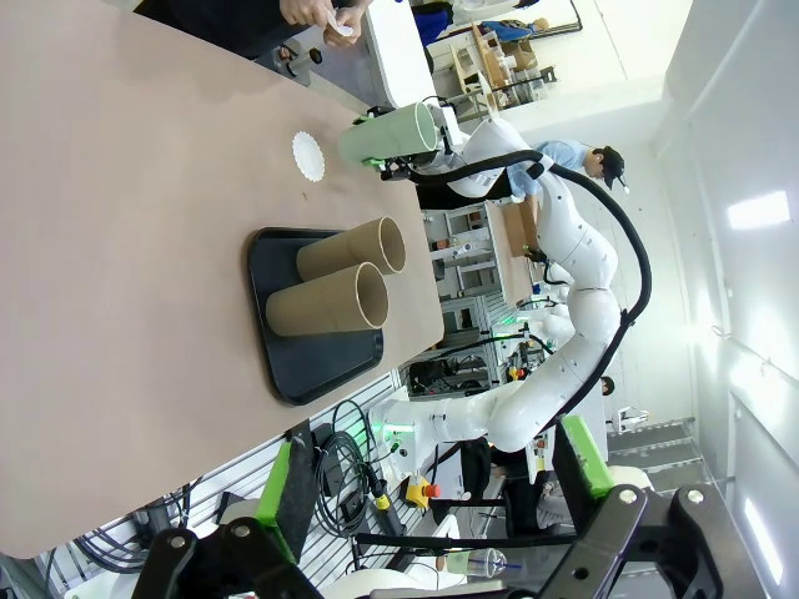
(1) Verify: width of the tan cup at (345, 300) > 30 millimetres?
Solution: Yes
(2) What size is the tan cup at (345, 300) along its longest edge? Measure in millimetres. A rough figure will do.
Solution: It's about 171 millimetres long.
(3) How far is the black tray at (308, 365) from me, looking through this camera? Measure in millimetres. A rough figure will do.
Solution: Close to 680 millimetres.
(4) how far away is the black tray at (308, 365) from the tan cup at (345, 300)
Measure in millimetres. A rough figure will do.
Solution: It comes to 181 millimetres.
